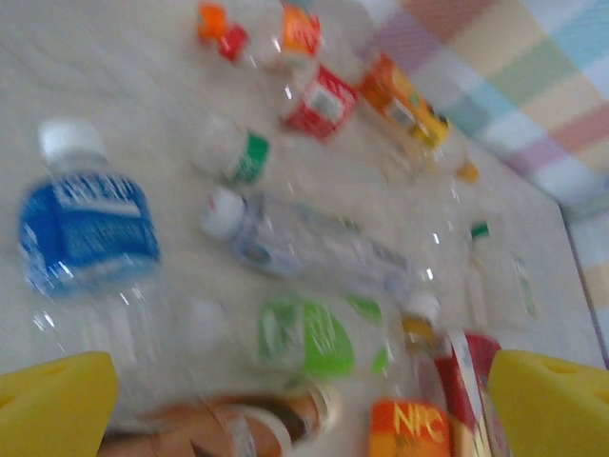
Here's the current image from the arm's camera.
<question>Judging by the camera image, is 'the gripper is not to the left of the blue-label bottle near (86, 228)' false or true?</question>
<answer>true</answer>
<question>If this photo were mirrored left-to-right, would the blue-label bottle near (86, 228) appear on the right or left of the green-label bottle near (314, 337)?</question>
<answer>right</answer>
